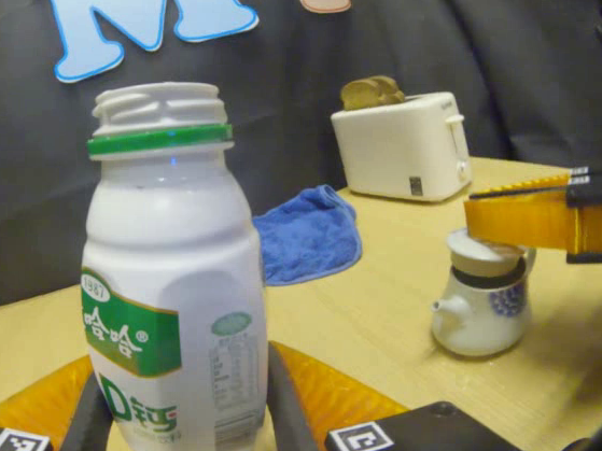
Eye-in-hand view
### Which one is closer up, pixel <393, 5> or pixel <139, 356>?
pixel <139, 356>

### Along the viewing direction, how far away is pixel <463, 289>?
approximately 215 millimetres

### closer to camera: pixel <170, 354> or pixel <317, 42>?
pixel <170, 354>

### Tell me how far into the scene pixel <125, 4> sits, measured from the camera.
approximately 417 millimetres

### Let me know the depth of pixel <239, 142>.
approximately 573 millimetres

